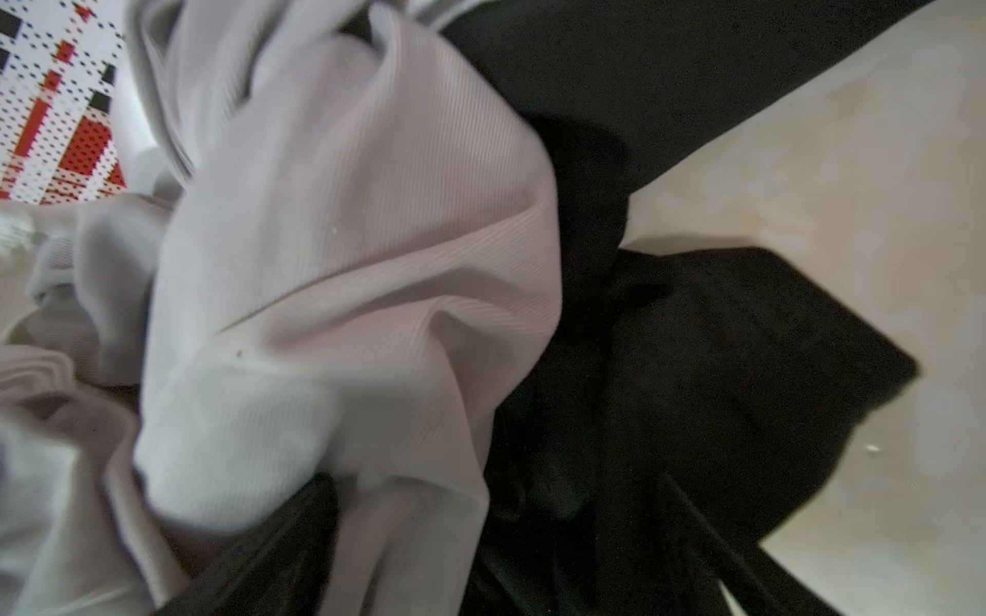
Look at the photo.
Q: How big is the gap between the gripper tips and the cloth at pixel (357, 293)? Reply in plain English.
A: I'd put it at 6 centimeters.
